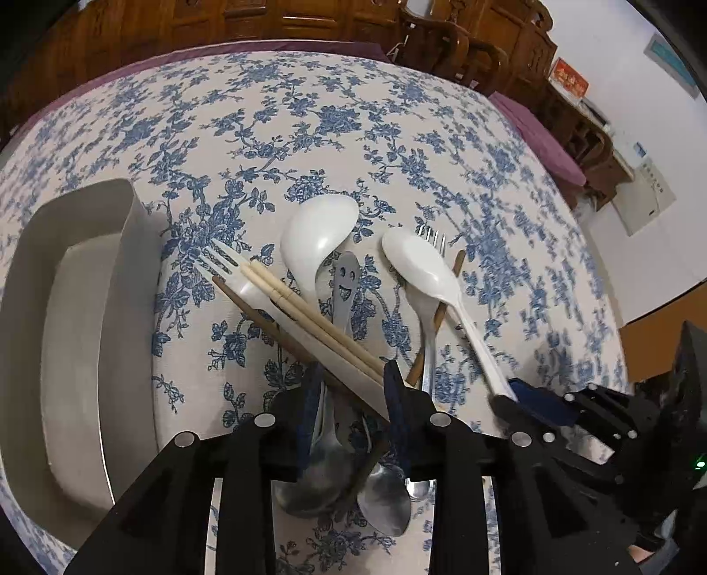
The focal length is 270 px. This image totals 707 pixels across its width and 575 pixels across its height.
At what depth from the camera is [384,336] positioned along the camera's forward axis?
0.17 m

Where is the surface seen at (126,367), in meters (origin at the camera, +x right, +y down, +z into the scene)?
(-0.109, 0.032, 0.094)

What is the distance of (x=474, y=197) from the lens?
243 millimetres

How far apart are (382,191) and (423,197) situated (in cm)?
3.9

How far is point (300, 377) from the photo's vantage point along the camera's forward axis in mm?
145

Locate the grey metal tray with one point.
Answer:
[75, 309]

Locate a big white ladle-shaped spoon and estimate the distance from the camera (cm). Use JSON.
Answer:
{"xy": [318, 239], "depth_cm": 16.0}

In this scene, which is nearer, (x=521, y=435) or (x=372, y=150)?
(x=521, y=435)

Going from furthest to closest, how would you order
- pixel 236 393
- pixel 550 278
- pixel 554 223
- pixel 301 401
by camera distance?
pixel 554 223
pixel 550 278
pixel 236 393
pixel 301 401

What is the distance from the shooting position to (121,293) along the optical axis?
95 millimetres

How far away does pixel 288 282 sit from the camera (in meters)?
0.16

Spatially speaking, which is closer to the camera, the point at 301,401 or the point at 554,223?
the point at 301,401

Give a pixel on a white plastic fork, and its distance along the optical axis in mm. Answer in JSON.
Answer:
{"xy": [260, 297], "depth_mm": 152}

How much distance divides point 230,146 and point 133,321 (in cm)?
17.6

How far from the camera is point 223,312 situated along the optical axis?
5.81 inches

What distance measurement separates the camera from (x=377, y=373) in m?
0.14

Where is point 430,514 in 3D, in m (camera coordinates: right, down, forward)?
(0.048, 0.133, 0.127)

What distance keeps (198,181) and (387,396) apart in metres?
0.21

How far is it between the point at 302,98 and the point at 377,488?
1.227 feet

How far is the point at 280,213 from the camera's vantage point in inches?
7.17
